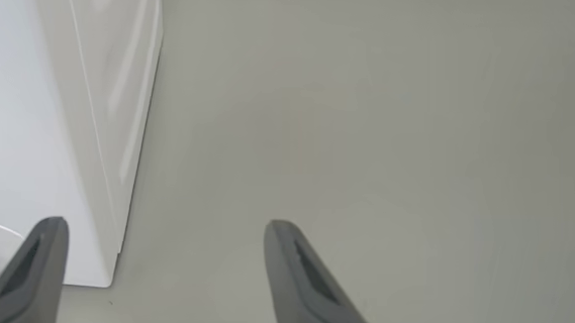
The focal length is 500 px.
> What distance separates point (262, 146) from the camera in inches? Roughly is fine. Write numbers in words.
Twenty-four inches.
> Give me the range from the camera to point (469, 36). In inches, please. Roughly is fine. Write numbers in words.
Thirty-one inches.
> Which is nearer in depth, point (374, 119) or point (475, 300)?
Point (475, 300).
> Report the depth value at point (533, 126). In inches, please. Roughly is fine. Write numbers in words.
Twenty-six inches.
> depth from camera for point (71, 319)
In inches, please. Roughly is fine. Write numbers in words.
Seventeen inches.
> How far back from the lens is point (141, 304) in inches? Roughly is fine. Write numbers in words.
Eighteen inches.
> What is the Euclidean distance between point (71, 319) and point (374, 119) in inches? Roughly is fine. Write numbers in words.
Seventeen inches.
